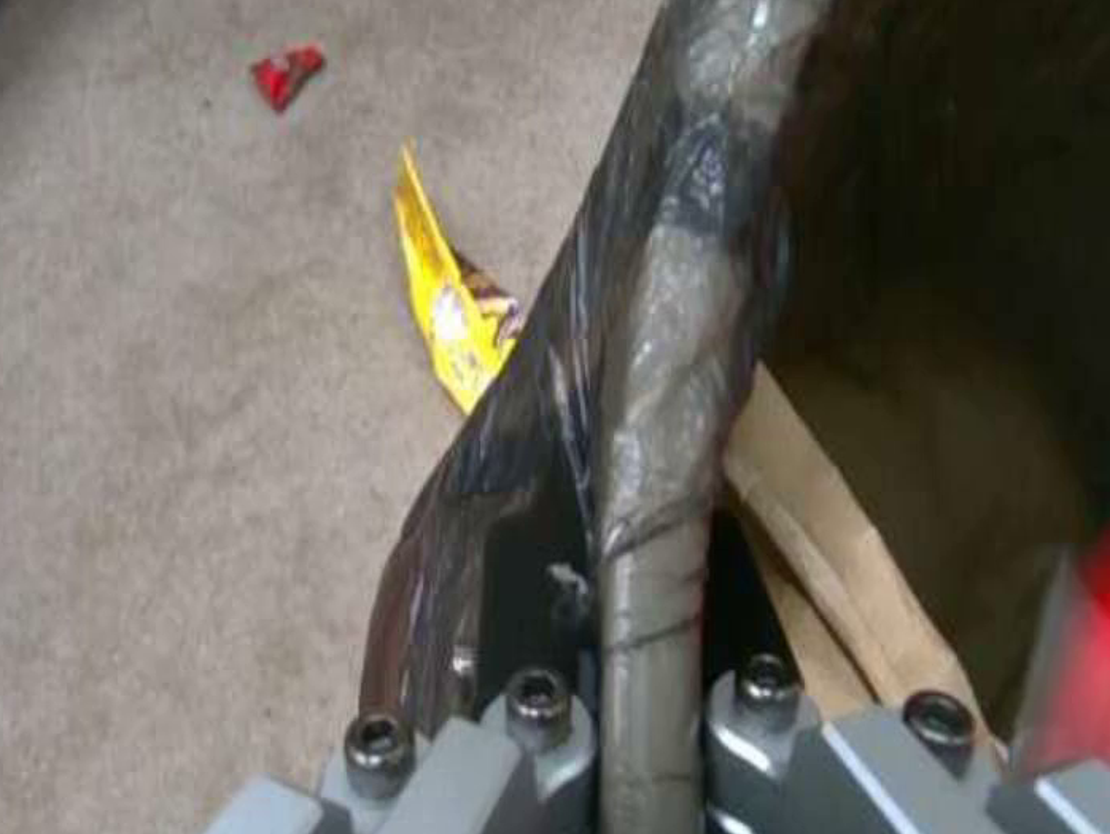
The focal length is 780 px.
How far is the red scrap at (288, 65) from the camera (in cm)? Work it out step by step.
Actual size ≈ 6.0 cm
Edges: (262, 92), (308, 46)
Size in pixels = sqrt((308 - 262)^2 + (92 - 46)^2) = 65 px
Distance from the camera = focal length * actual size / size in pixels = 780 * 6.0 / 65 = 72.0 cm
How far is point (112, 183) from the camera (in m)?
0.62
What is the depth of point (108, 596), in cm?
44.5
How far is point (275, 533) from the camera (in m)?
0.47
